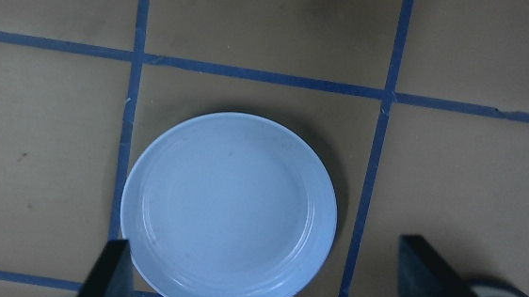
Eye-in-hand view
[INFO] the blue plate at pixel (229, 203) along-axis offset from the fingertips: 26.1 cm
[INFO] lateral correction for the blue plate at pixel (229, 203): left
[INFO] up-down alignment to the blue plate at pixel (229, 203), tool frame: down: 8.3 cm
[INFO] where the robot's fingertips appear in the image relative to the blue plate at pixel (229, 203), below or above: below
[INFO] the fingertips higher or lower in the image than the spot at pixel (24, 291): higher
